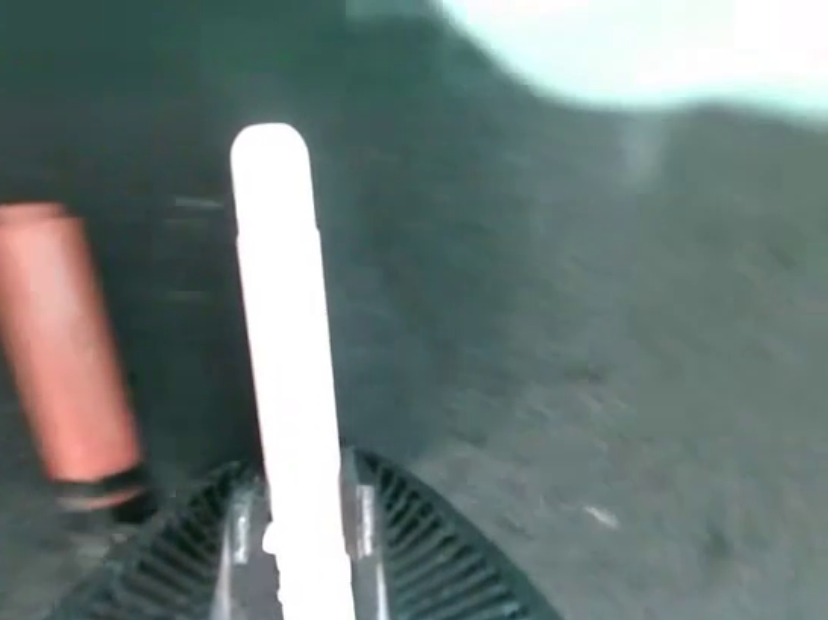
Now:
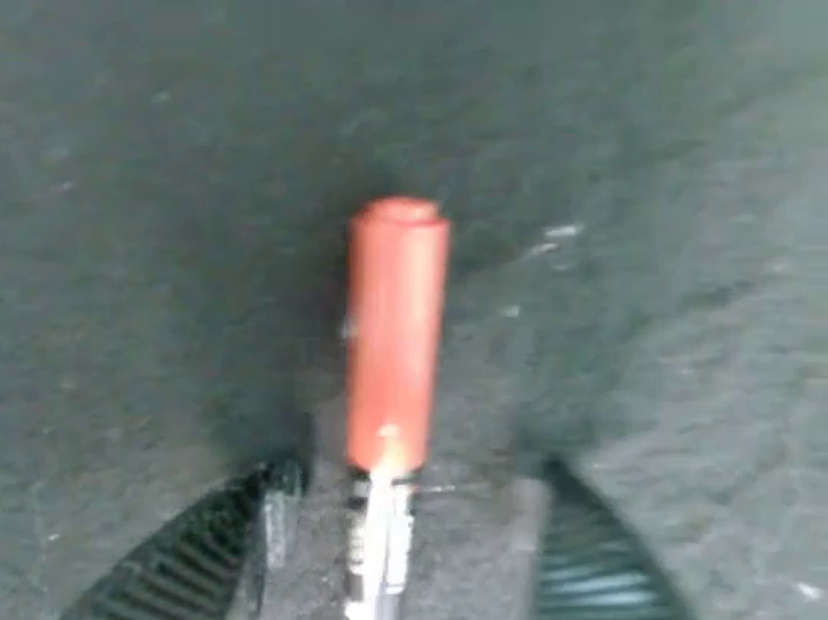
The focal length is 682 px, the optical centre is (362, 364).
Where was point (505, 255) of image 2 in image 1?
[154, 244]
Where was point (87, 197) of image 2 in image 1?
out of view
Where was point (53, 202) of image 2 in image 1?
out of view
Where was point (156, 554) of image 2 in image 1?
on the gripper
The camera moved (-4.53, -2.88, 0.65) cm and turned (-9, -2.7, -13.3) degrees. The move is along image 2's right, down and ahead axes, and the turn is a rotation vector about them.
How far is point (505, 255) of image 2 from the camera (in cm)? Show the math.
Same point in image 1: (154, 244)
Lens distortion: small
Without the rotation = (154, 244) rotated by (9, 2.7, 13.3) degrees = (226, 89)
Parallax in x = 226 - 505 = -279 px
Pixels from centre = 226 - 362 = -136 px
Depth = (focal length · move right - pixels from centre · move ahead) / parallax = (682 · (-4.53) - (-136) · 0.65) / (-279) = (-3089.46 - (-88.4)) / (-279) = -3001.06 / (-279) = 10.8 cm
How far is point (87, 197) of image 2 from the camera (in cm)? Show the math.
Same point in image 1: out of view, so can't triangulate
Depth by eye ≈ 10.2 cm
